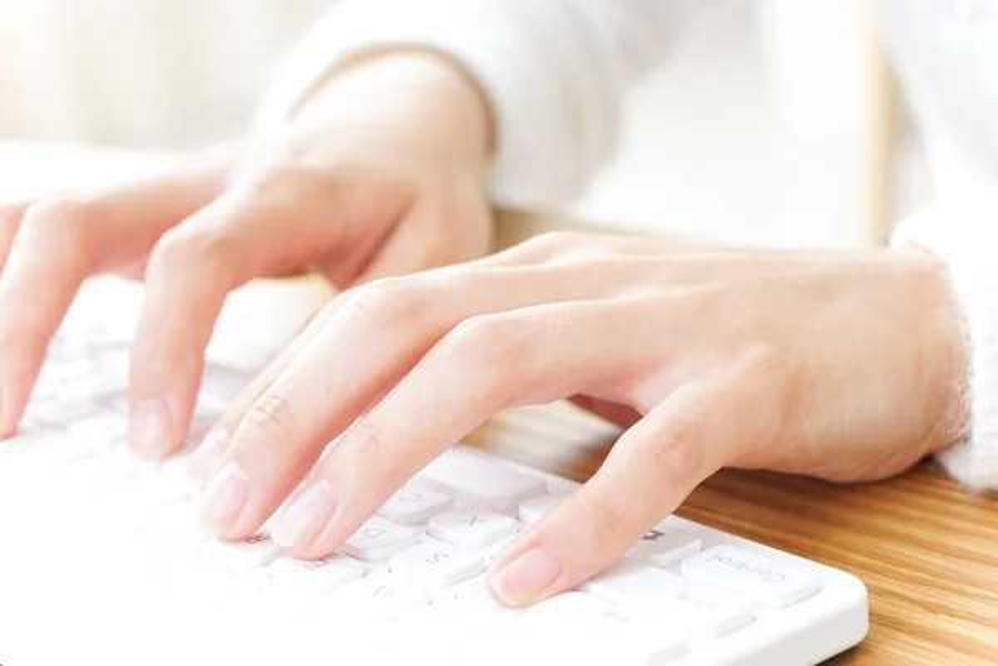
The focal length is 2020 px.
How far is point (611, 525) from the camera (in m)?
0.404
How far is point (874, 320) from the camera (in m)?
0.481
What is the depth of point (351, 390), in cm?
44.2
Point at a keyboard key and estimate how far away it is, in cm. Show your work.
Location: (671, 598)
Endpoints: (584, 583), (749, 621)
Apparent span = sqrt((749 - 584)^2 + (621 - 583)^2) = 169 px
True span ≈ 3.2 cm
Depth = focal length * true span / apparent span = 2020 * 3.2 / 169 = 38.2 cm
